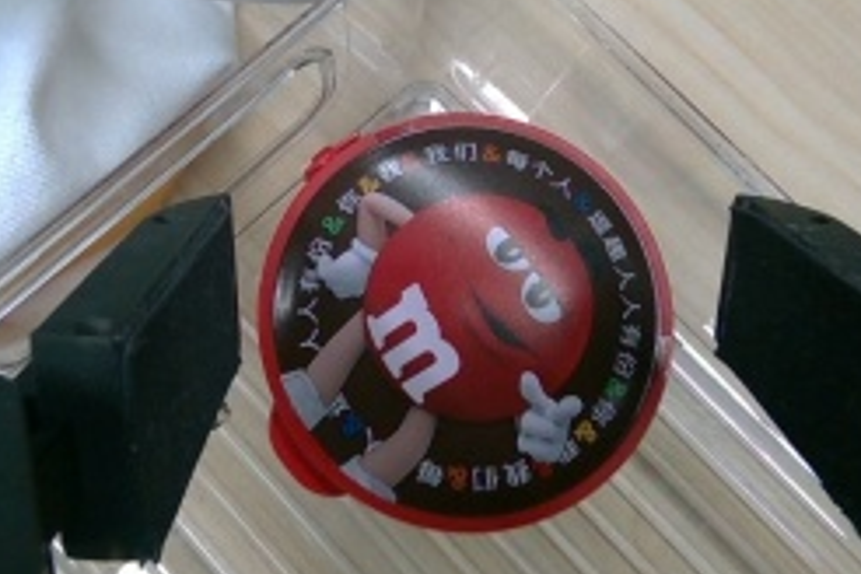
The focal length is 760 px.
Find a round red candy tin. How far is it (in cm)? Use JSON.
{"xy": [463, 309], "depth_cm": 11.5}
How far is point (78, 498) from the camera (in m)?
0.067
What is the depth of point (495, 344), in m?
0.114
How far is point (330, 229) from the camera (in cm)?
9.8
